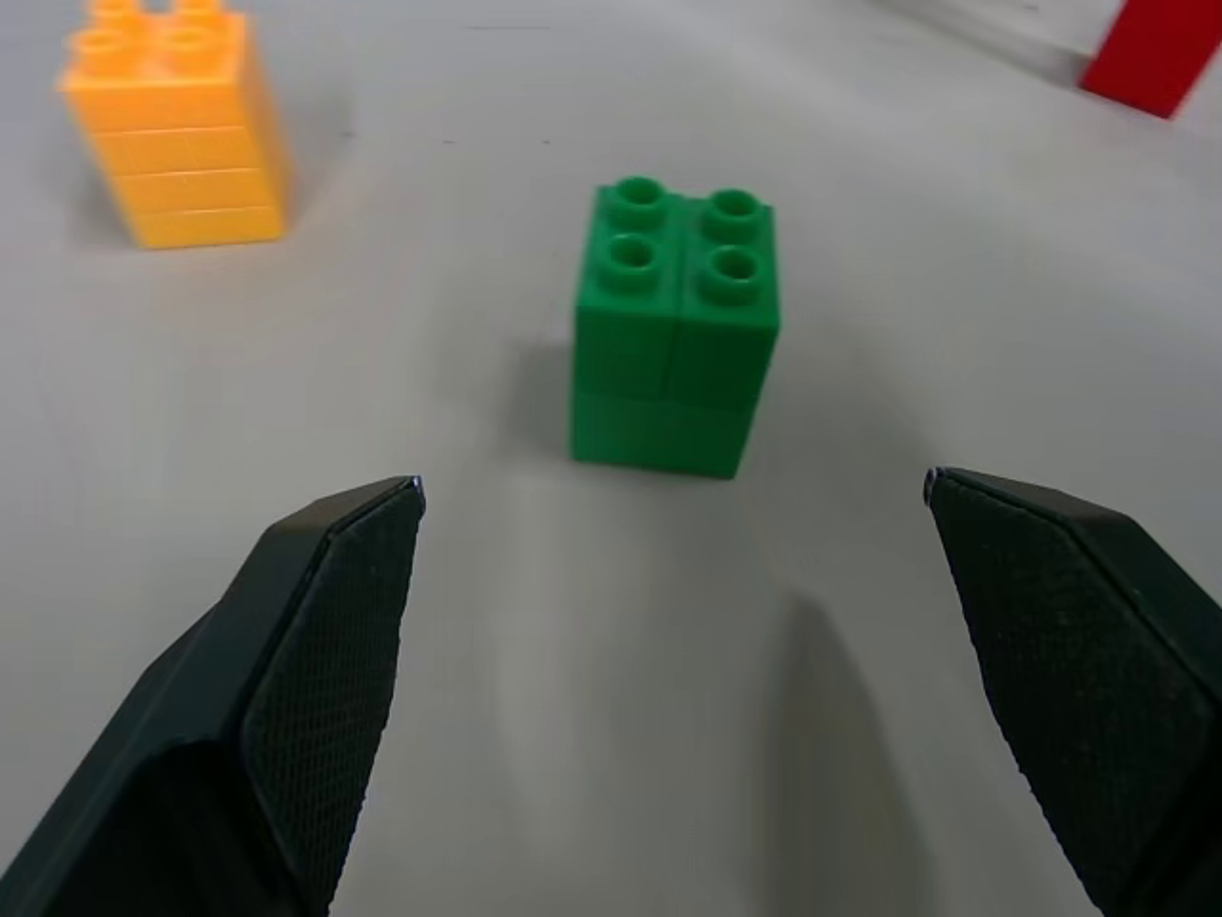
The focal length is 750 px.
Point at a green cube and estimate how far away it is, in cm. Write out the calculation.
Location: (634, 249)
Endpoints: (622, 396), (635, 179)
Size in pixels = sqrt((635 - 622)^2 + (396 - 179)^2) = 217 px
Physical size: about 3.8 cm
Distance from the camera = focal length * physical size / size in pixels = 750 * 3.8 / 217 = 13.1 cm
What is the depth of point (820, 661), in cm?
12.1
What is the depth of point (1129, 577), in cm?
6.6
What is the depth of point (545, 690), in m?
0.12
